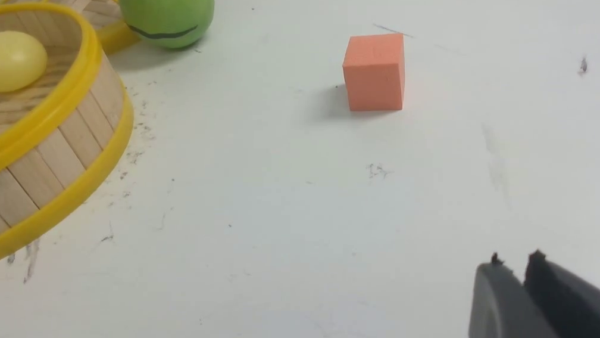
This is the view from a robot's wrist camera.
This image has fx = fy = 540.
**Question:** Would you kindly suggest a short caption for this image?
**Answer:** Reddish block and yellow-rimmed basket on a white table

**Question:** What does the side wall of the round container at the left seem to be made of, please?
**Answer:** It seems to be made of light wooden or bamboo slats between yellow bands.

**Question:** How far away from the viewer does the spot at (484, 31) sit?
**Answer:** 391 mm

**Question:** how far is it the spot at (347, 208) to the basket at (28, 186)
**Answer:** 184 mm

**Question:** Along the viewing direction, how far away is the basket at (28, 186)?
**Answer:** 314 mm

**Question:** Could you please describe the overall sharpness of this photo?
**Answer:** The photo looks a little soft, with fine detail slightly blurred.

